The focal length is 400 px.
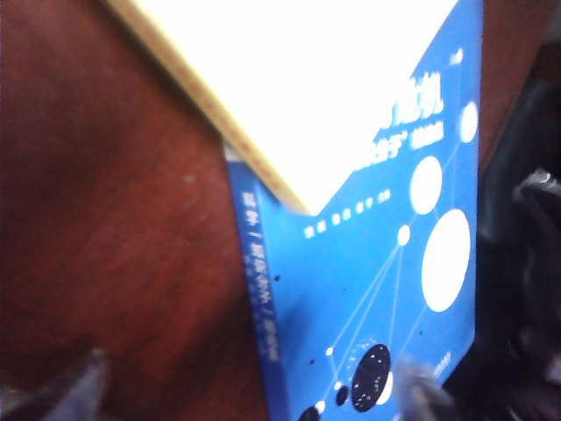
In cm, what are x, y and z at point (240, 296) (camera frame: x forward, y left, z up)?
(13.8, 1.6, -3.0)

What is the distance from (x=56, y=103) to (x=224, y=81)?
0.037 meters

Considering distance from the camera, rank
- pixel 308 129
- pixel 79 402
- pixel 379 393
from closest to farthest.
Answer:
pixel 79 402 < pixel 308 129 < pixel 379 393

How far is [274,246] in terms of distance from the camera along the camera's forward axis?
5.16 inches

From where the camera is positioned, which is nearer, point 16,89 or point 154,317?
point 16,89

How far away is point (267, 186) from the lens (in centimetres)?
12.1

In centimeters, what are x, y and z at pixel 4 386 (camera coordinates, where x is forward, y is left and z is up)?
(8.9, 6.4, -3.9)

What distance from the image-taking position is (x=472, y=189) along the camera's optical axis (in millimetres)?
232

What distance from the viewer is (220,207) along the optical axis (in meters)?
0.125

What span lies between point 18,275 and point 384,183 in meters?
0.131

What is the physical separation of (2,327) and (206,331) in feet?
0.187

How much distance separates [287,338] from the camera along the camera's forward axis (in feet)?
0.461

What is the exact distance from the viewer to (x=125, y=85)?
0.099 meters

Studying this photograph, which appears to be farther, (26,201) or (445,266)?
(445,266)

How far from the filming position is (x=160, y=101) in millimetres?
106

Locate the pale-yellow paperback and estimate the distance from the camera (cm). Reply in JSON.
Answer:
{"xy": [289, 79], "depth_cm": 10.5}

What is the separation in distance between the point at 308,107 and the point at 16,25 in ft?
0.224

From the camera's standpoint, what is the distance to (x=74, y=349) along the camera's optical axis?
9.9 centimetres
